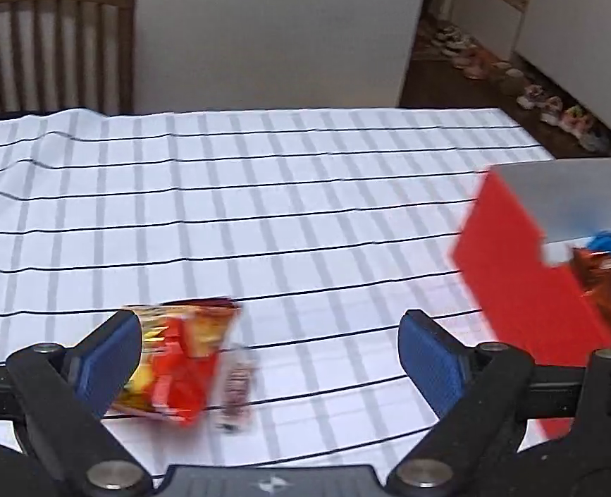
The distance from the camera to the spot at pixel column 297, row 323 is 0.401m.
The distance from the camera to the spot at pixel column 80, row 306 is 0.377m.
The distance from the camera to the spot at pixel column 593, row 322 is 0.303m.
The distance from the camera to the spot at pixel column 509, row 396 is 0.085m.
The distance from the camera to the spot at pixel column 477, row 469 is 0.068m.
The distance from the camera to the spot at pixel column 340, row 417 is 0.348m.
